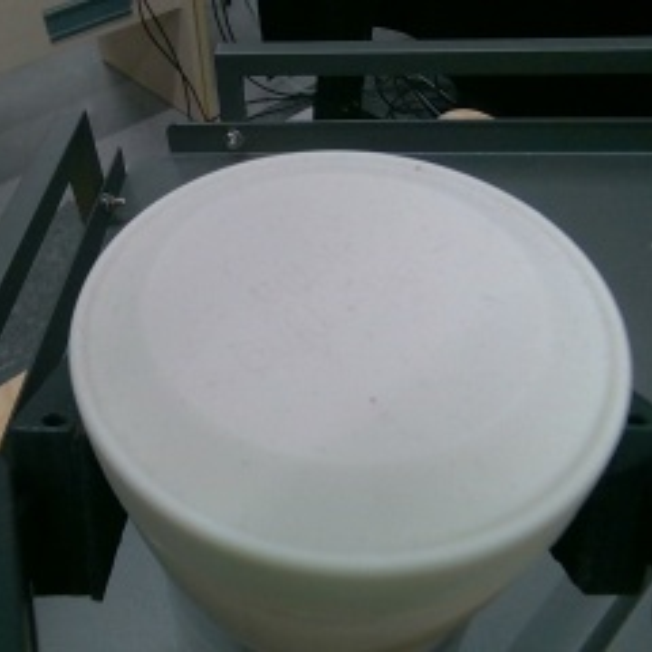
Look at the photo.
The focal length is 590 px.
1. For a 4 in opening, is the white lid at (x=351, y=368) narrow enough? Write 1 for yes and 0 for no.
1
